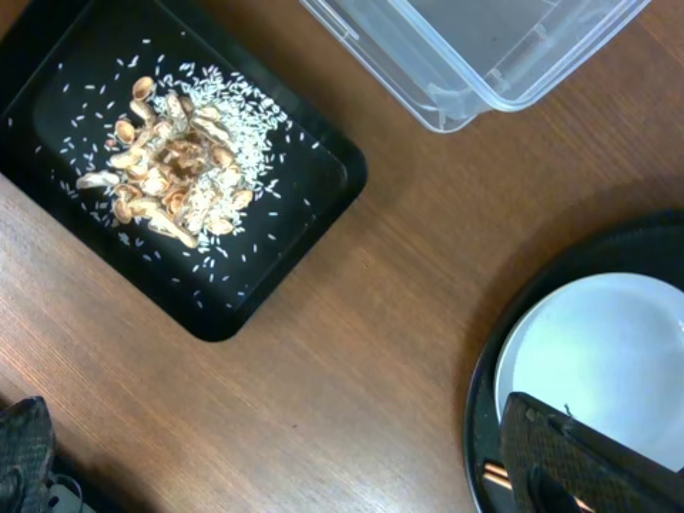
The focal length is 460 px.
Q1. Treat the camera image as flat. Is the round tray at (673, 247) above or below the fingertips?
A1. In the camera image, the round tray at (673, 247) is above the fingertips.

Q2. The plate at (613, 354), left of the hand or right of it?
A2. I'd say right.

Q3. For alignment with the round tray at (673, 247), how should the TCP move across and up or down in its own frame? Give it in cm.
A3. Move 32.3 cm right and 8.6 cm down.

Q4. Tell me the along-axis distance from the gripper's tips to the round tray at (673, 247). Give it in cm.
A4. Still 27.3 cm.

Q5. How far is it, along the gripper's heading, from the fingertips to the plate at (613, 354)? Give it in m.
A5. 0.240 m along the approach axis.

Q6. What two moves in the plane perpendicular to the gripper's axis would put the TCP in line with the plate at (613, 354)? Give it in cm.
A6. The gripper should go 27.9 cm right and 17.0 cm down.

